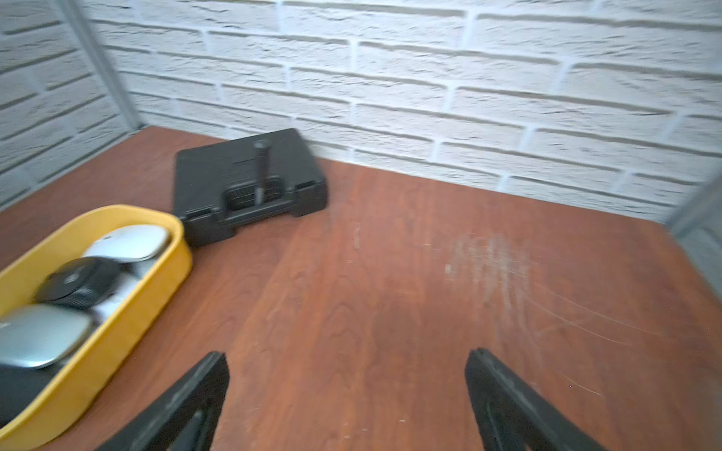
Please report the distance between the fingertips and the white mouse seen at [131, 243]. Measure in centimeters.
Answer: Estimated at 37.4 centimeters.
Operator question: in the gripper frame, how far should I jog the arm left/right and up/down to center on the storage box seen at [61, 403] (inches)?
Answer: Move the gripper 10.3 inches left and 5.9 inches down.
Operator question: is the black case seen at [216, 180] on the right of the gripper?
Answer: no
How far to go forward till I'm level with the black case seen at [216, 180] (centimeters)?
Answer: Close to 32.6 centimeters.
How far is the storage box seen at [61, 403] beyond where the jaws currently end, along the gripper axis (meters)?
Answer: About 0.071 meters, forward only.
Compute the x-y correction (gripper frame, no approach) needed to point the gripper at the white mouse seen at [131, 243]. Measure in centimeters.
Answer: You'd move 28.9 centimeters left and 8.5 centimeters down.
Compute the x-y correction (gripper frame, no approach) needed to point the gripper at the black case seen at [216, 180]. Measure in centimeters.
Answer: To center the black case seen at [216, 180] on the tool axis, the gripper moves 21.5 centimeters left and 3.8 centimeters down.
